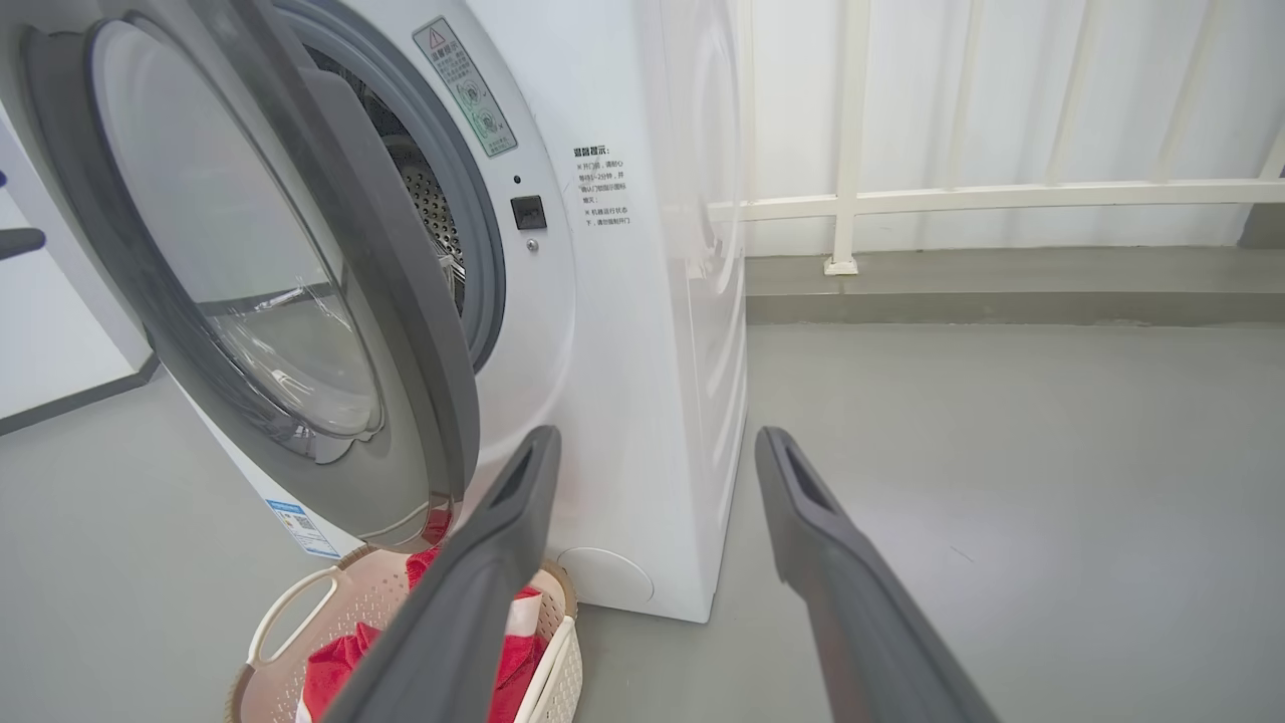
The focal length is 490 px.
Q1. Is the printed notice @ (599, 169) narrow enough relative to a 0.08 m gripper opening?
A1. yes

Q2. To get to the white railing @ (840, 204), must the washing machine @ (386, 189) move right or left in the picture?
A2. right

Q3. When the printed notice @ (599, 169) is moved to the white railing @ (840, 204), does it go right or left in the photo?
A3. right

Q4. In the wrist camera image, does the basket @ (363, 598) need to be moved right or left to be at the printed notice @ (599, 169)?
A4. right

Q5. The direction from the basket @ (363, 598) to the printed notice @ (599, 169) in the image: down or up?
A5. up

